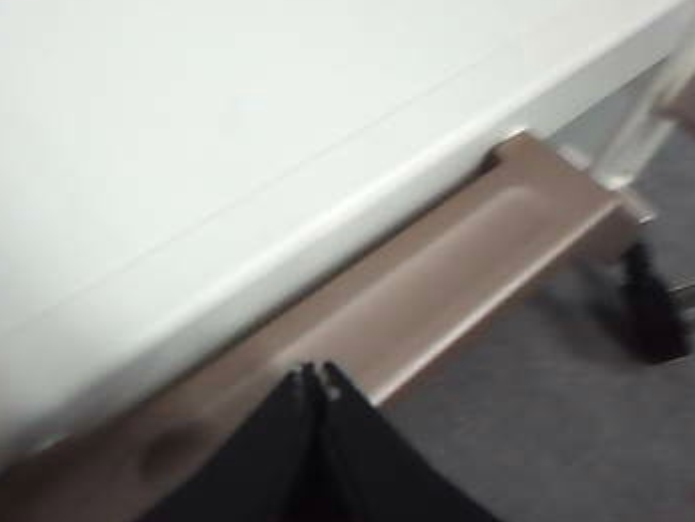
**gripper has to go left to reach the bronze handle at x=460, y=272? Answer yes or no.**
no

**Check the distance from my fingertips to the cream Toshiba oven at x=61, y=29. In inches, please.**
approximately 4.0 in

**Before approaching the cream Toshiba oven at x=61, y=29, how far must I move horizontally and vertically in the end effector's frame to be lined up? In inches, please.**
left by 2.0 in, then up by 1.6 in

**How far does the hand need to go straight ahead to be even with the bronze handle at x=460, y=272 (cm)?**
approximately 6.1 cm

